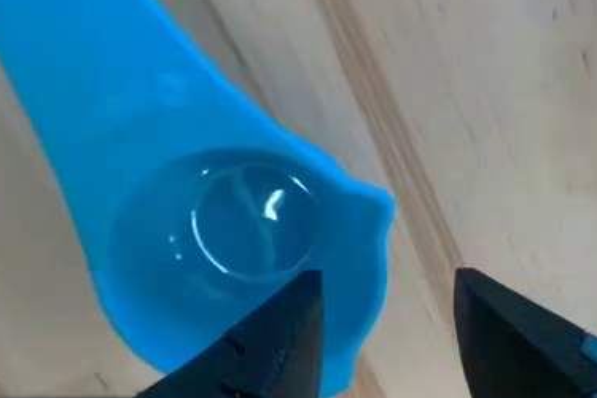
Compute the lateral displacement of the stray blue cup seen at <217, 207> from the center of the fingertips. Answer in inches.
Left 1.8 in.
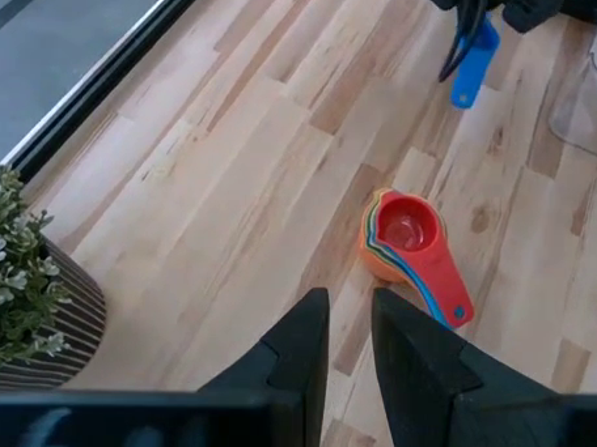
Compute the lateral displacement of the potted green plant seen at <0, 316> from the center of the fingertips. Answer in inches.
Left 8.0 in.
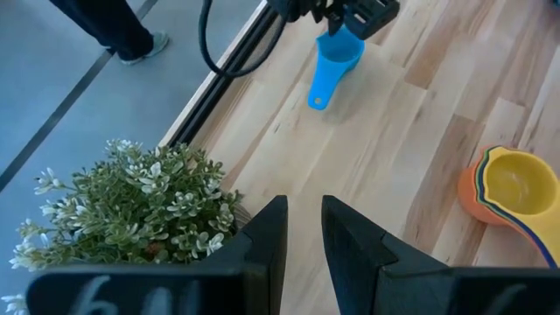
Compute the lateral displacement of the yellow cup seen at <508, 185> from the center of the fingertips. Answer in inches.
Right 10.1 in.
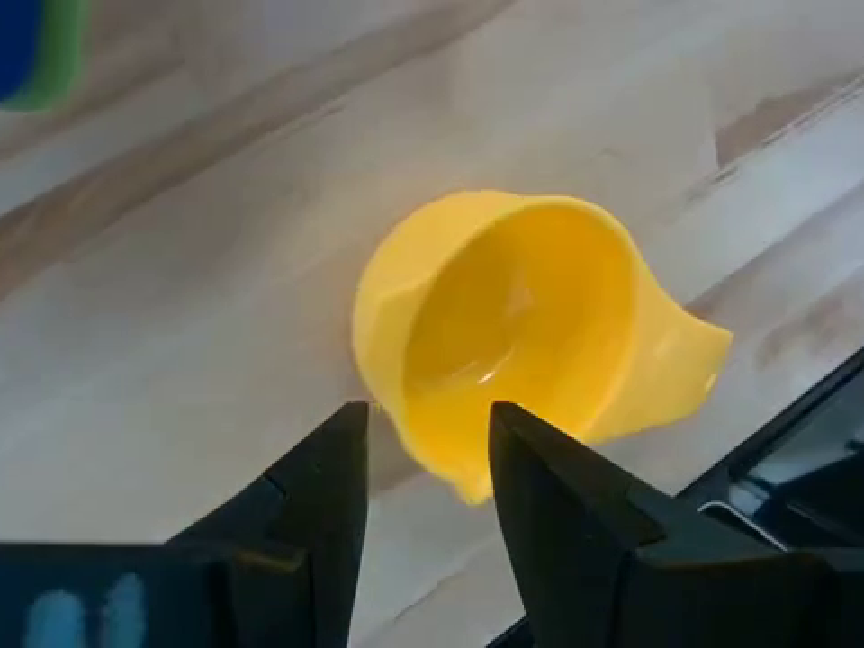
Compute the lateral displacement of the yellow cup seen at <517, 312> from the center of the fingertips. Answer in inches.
Right 1.1 in.
